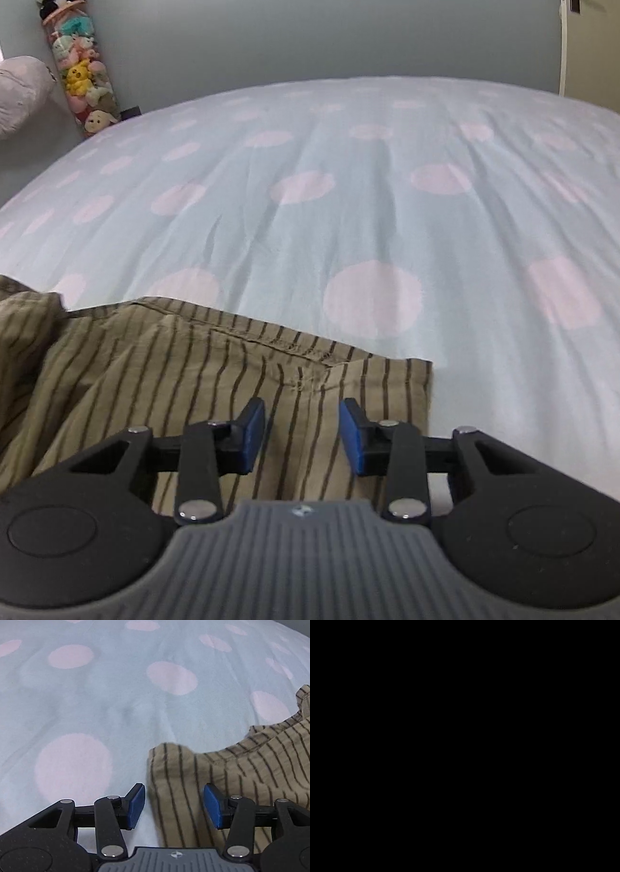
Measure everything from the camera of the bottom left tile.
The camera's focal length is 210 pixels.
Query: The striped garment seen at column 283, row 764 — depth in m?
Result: 0.183 meters
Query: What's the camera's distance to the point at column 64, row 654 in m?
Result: 0.290 meters
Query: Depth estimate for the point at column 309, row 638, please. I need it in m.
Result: 0.829 meters
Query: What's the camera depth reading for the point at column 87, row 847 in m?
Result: 0.132 meters
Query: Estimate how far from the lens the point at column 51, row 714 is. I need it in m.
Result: 0.211 meters
